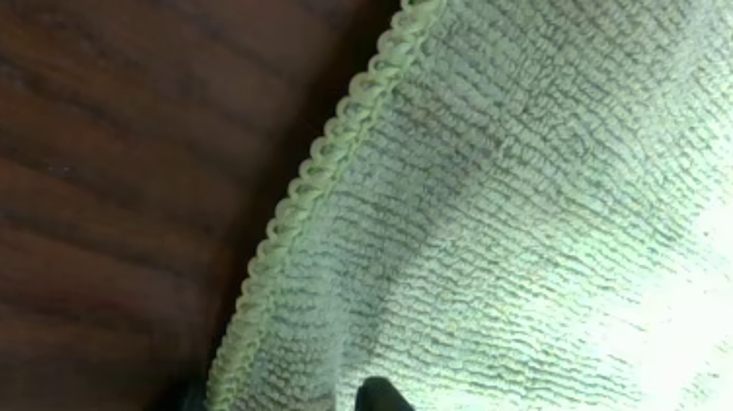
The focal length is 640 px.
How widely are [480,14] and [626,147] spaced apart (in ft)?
0.158

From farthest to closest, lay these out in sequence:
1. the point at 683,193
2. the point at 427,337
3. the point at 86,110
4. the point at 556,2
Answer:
1. the point at 683,193
2. the point at 427,337
3. the point at 556,2
4. the point at 86,110

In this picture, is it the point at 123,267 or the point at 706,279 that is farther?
the point at 706,279

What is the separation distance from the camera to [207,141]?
2.94 inches

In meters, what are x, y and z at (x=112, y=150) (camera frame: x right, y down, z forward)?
(-0.029, -0.006, 0.068)

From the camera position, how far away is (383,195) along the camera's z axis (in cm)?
9.3

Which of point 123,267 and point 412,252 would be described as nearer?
point 123,267

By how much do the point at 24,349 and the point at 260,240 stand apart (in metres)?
0.034

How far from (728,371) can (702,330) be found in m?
0.037

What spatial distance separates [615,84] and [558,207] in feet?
0.074

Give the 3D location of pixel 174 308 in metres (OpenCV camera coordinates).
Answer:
(-0.026, 0.014, 0.085)

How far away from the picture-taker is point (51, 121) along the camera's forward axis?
63mm

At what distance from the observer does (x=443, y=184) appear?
0.098 meters

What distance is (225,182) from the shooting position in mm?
79

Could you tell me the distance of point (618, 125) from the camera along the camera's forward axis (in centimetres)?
11.6

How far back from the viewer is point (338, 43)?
0.078 metres

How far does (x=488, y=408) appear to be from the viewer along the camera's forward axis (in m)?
0.138

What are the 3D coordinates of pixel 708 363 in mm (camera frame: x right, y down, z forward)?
(97, 45, 200)

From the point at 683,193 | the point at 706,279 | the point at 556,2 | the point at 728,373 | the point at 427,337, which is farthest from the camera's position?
the point at 728,373

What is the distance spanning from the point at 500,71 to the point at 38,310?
71mm

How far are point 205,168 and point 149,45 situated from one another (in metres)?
0.017

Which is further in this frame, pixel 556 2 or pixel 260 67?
pixel 556 2

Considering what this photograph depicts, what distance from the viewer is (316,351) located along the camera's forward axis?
99mm
